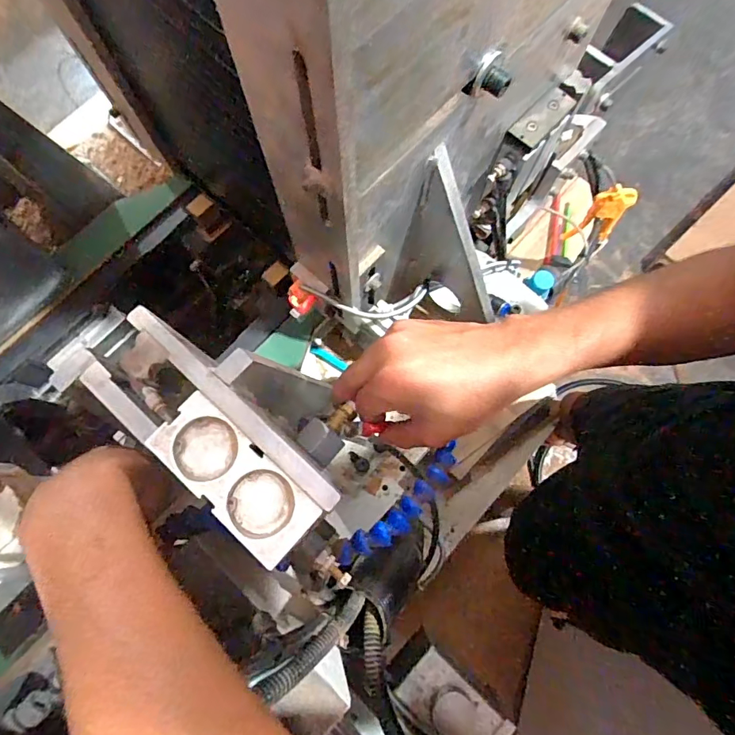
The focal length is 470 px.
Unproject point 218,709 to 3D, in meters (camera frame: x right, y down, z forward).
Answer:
(-0.056, 0.128, 0.174)

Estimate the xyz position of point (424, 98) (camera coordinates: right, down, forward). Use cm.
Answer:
(3.3, -15.5, 26.7)

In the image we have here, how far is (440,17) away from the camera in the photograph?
226 millimetres

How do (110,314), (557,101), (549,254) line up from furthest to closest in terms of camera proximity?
(549,254) > (110,314) > (557,101)

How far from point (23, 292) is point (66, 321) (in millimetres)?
55

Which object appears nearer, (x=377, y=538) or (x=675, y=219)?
(x=377, y=538)

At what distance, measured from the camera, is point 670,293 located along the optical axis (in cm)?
32.4

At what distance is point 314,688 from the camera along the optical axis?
29.4 cm

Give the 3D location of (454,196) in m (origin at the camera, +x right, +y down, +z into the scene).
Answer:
(0.071, -0.140, 0.380)

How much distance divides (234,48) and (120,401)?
206 mm

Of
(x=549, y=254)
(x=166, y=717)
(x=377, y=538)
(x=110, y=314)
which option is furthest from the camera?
(x=549, y=254)

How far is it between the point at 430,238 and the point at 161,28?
0.286m

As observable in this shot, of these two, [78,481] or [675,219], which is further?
[675,219]

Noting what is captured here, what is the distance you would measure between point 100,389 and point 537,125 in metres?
0.440

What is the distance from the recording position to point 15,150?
45.0 cm

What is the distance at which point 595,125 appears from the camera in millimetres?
551

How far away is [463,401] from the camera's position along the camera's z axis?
0.965 ft

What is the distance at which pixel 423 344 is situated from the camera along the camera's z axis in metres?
0.297

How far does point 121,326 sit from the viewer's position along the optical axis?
21.63 inches

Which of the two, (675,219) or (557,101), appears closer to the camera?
(557,101)

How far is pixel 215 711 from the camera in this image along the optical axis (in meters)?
0.173

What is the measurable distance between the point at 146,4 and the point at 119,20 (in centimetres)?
3.8
